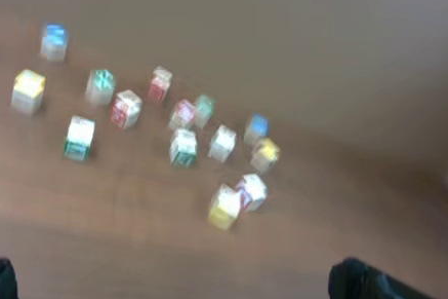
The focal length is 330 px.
(1) Consider the yellow cube seen at (266, 152). Is the cream cube seen at (29, 82) to its right or its left in the image?
Solution: left
(2) Which way across the photo must the yellow cube seen at (266, 152) be dragged so that it reaches the green-and-white cube seen at (81, 126)? Answer right or left.
Solution: left
(3) Is the green-and-white cube seen at (81, 126) too wide relative to a 2.1 inches gripper opening?
Solution: nope
(4) Where is the cream cube seen at (29, 82) vertically in the frame compared to the yellow cube seen at (266, 152), up or down?
Solution: up
